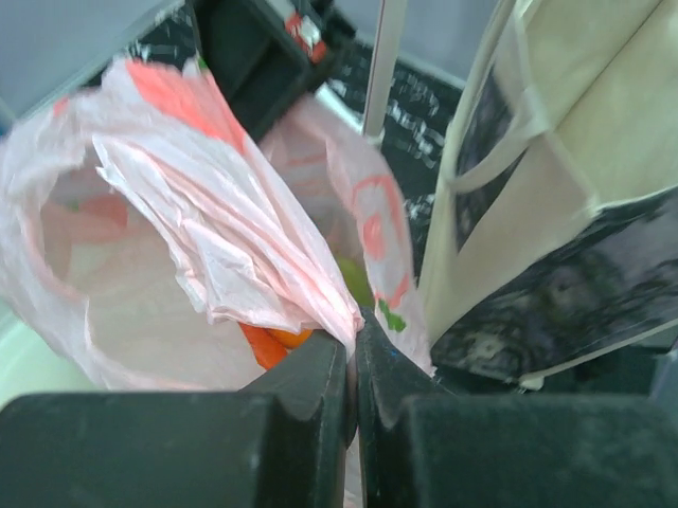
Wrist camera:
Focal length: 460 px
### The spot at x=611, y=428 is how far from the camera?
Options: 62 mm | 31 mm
31 mm

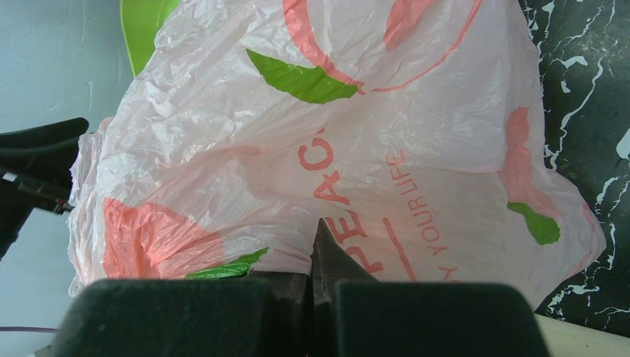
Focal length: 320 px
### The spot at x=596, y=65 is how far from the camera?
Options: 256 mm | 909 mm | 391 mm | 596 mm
256 mm

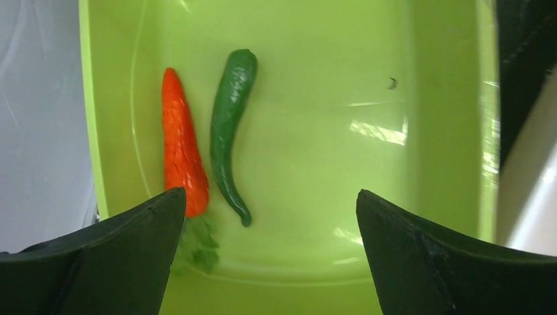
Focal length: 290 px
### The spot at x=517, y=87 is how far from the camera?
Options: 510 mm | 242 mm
242 mm

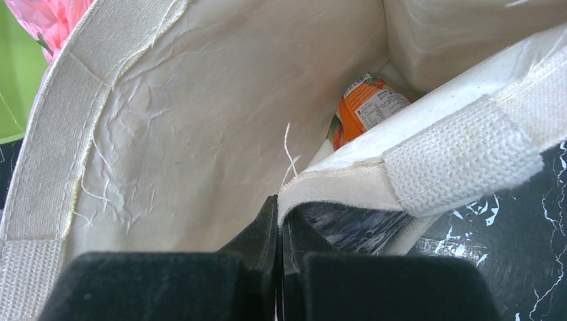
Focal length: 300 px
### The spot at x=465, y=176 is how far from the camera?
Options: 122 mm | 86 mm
86 mm

